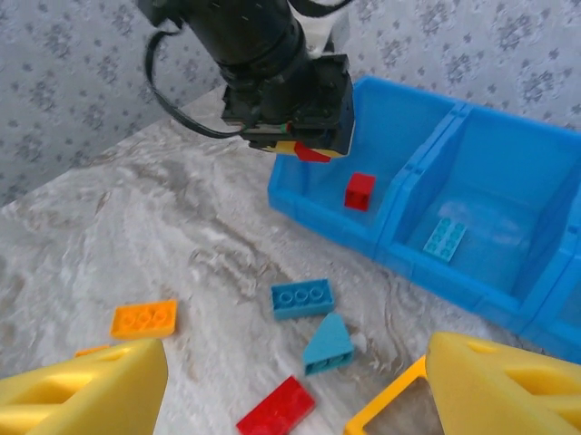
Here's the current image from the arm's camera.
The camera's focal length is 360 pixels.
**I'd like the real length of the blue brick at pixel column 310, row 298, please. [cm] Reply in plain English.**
It's about 6.3 centimeters long.

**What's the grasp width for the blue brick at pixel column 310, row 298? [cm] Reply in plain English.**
It measures about 3.6 centimeters.

